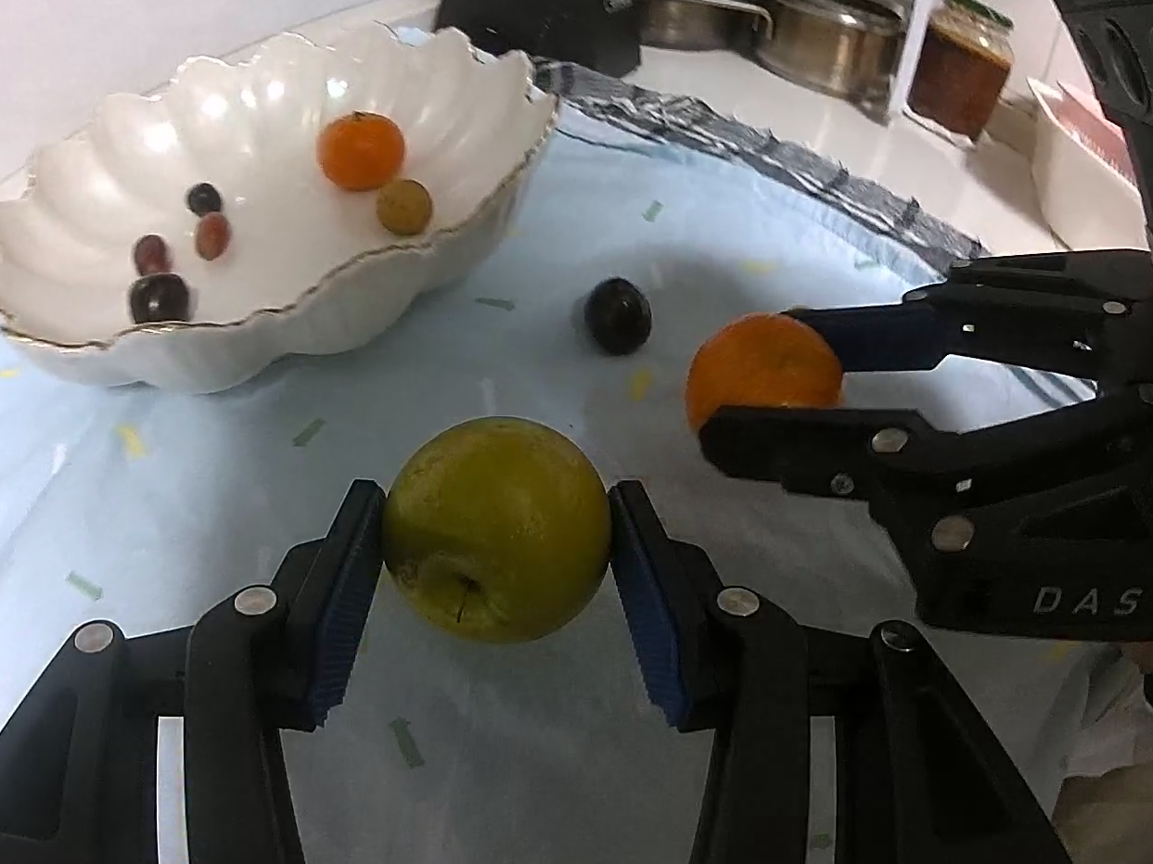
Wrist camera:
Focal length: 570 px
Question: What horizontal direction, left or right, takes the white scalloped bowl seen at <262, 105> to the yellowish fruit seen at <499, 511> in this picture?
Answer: right

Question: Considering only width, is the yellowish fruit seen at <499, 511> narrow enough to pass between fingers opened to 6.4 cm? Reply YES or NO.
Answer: YES

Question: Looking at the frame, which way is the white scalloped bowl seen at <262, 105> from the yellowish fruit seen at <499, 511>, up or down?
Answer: up

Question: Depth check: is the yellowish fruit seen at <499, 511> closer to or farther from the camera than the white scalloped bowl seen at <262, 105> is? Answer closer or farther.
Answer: closer

